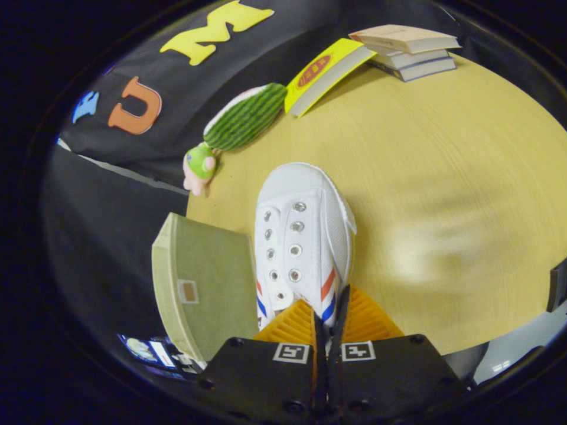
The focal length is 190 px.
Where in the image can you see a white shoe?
(302, 235)

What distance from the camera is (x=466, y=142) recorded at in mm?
144

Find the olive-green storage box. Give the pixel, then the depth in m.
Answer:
[204, 284], 0.265 m

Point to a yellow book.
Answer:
(325, 74)

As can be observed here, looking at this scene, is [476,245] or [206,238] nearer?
[476,245]

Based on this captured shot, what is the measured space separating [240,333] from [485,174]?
16.97 inches

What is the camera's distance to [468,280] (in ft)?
0.39

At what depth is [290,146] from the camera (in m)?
0.39

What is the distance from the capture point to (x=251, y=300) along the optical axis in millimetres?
310

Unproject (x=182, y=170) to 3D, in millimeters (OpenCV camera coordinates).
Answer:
(-583, -270, 972)

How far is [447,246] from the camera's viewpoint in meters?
0.15

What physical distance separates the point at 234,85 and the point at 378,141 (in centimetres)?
62.6

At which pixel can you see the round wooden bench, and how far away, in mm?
(472, 176), 137 mm

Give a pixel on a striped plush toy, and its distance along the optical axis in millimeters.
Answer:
(240, 121), 443 millimeters

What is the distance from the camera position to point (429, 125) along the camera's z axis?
185mm

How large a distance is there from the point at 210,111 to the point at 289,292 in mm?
821

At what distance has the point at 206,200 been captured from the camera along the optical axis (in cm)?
64.9

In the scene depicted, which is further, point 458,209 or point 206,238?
point 206,238

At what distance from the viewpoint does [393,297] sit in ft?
0.58

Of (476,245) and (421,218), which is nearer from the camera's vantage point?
(476,245)

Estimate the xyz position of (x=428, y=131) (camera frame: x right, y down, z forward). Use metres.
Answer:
(0.187, -0.133, 0.186)

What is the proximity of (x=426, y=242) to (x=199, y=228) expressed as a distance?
1.097 ft
